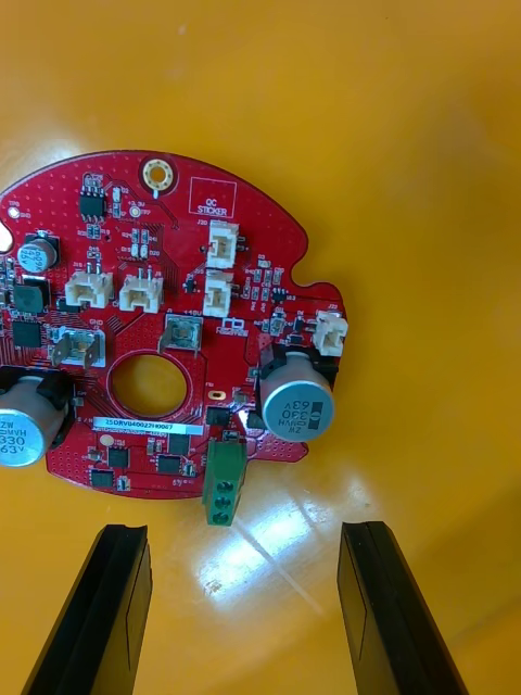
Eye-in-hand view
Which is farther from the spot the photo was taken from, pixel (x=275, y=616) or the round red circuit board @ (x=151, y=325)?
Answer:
Pixel (x=275, y=616)
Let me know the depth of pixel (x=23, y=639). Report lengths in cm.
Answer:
About 13 cm
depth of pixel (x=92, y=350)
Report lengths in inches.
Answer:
About 4 in
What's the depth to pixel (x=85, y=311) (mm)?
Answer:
About 96 mm
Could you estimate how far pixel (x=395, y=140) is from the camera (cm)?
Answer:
About 10 cm
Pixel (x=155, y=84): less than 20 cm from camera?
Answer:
Yep
